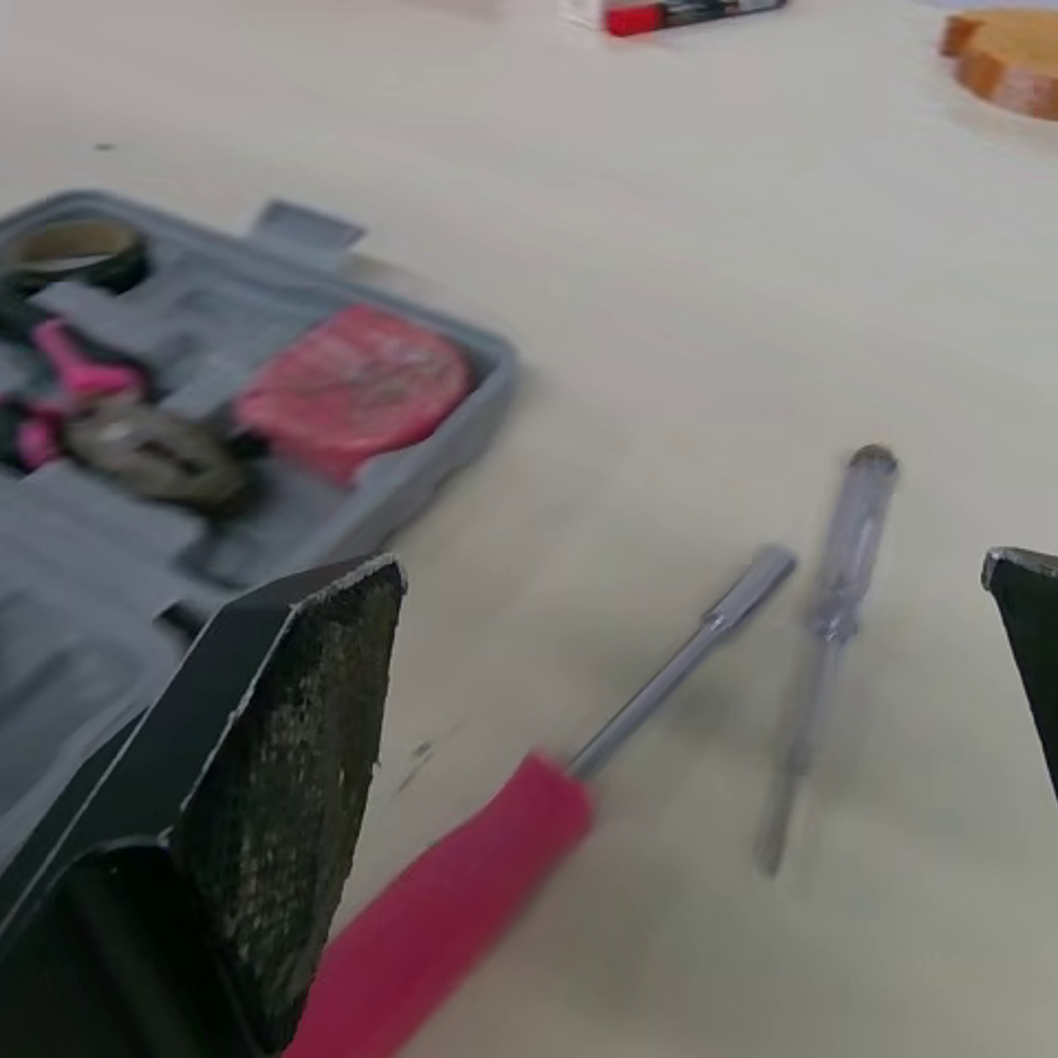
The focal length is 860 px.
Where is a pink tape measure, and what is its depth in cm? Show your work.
Position in the image: (358, 382)
Opposite edges: (275, 449), (440, 334)
Apparent size = √((440 − 275)² + (449 − 334)²) = 201 px
Physical size ≈ 5.9 cm
Depth = focal length × physical size ÷ apparent size = 860 × 5.9 ÷ 201 = 25.2 cm
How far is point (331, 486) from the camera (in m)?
0.233
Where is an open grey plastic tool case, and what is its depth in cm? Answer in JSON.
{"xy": [417, 470], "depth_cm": 22.6}
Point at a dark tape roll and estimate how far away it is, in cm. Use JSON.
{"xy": [73, 247], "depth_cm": 28.9}
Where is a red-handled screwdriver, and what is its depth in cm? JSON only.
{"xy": [483, 867], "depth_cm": 16.5}
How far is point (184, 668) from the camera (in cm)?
6.6
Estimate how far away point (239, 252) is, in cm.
28.9
